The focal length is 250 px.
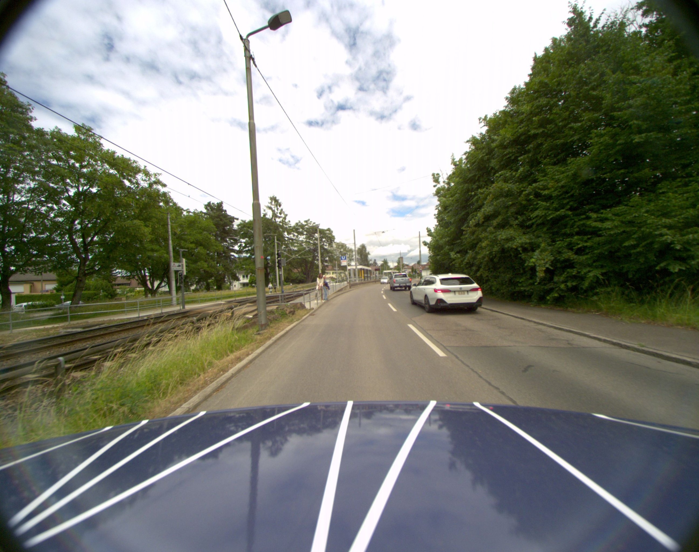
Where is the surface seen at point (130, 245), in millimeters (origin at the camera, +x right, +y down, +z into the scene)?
(-18485, -2820, 20593)

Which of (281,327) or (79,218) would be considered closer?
(281,327)

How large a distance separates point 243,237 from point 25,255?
3562 centimetres

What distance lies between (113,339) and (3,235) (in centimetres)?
1319

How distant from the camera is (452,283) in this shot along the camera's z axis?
27.0ft

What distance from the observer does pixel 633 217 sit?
21.5 ft

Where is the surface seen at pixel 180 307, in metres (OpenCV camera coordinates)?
(-14.24, 2.39, 20.56)

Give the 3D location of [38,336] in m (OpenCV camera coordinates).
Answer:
(-13.14, 2.42, 10.33)

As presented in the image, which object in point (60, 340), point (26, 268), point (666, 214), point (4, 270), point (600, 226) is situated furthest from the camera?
point (26, 268)

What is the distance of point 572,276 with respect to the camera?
26.4 feet

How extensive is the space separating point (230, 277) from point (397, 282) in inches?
1310

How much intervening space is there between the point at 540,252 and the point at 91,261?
1246 inches

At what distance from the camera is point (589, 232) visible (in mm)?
7825

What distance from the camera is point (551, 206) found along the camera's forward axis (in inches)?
328

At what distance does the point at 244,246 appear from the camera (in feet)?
165

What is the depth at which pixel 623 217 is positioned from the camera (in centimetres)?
707

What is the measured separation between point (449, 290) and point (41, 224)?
25080 millimetres

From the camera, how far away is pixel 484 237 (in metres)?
10.5

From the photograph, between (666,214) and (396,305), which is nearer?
(666,214)

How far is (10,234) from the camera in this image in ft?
51.5

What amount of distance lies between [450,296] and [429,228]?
15.3 m

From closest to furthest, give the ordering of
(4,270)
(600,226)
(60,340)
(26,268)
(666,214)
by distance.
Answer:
(666,214), (600,226), (60,340), (4,270), (26,268)

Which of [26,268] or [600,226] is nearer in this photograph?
[600,226]
